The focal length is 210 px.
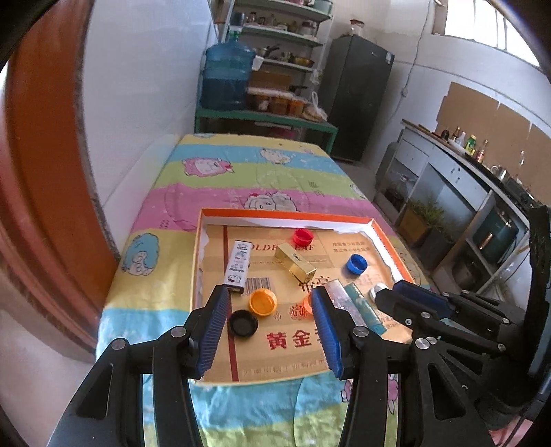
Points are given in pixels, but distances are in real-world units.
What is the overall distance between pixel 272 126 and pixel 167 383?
77.35 inches

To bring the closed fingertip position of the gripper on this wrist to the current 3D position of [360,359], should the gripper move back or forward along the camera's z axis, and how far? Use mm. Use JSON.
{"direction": "back", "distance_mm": 70}

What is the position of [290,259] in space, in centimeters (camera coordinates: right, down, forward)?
(2.4, 3.0, 26.9)

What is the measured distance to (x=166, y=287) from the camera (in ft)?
0.729

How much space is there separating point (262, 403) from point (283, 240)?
22.4 cm

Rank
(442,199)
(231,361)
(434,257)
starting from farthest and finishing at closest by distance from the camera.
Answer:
1. (442,199)
2. (434,257)
3. (231,361)

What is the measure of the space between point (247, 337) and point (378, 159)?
2.504 meters

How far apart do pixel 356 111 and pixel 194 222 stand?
2.267 m

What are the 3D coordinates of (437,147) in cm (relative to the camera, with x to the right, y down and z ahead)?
(105.4, -56.0, 95.4)

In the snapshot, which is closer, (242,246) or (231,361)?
(231,361)

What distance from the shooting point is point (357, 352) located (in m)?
0.066

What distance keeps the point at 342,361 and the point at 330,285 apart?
0.188m

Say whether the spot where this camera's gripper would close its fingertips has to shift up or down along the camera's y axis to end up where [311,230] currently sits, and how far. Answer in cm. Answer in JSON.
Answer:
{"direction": "up", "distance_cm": 4.3}

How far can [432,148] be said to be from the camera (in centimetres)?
100.3

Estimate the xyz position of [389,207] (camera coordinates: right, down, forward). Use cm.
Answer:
(93.2, -22.4, 149.2)

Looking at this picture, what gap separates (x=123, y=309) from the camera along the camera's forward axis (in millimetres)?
186

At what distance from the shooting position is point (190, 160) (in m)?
0.470

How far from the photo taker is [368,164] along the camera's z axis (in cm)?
230.2

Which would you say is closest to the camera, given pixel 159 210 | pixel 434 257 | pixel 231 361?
pixel 231 361

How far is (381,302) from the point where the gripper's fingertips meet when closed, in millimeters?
89

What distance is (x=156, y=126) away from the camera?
0.356m

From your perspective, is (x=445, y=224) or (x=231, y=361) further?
(x=445, y=224)

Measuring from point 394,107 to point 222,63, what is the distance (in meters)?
1.965

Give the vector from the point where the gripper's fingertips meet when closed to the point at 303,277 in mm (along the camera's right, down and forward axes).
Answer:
(40, 17, 125)

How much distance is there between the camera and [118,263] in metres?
0.234

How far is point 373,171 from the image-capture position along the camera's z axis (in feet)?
7.322

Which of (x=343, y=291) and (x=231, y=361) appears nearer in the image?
(x=231, y=361)
